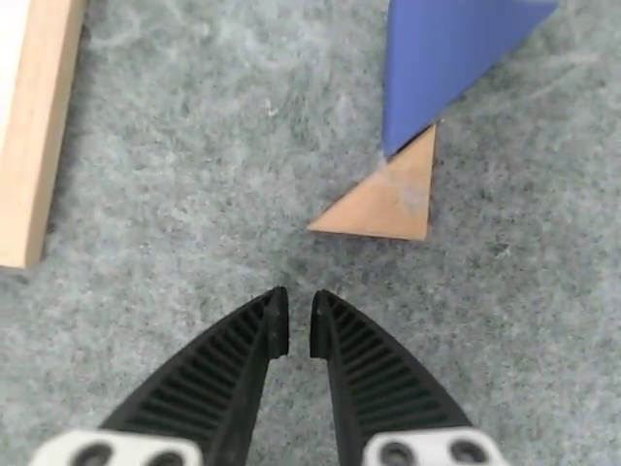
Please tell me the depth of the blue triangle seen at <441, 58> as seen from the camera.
Somewhere near 12.7 centimetres.
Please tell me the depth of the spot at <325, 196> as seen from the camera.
Somewhere near 13.5 centimetres.
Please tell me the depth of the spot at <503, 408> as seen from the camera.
Somewhere near 14.8 centimetres.
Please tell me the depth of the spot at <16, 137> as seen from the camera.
Somewhere near 11.7 centimetres.
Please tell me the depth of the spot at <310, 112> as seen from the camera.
Somewhere near 13.3 centimetres.
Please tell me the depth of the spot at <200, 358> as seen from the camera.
Somewhere near 9.5 centimetres.
